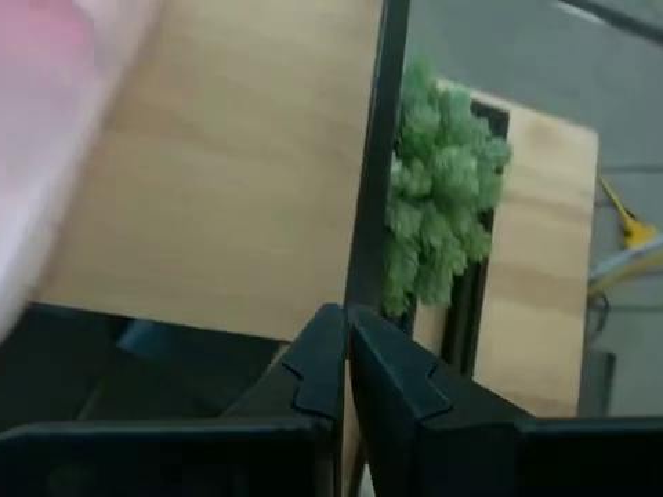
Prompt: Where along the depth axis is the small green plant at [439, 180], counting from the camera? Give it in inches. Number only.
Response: 9.5

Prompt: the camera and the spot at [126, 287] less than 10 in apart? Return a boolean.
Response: true

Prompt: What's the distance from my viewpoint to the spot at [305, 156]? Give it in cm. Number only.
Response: 21.1

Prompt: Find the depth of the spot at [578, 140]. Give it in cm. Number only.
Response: 45.2

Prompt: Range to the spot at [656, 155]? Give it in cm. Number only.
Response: 164.2

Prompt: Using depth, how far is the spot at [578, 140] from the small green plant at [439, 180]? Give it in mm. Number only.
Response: 291

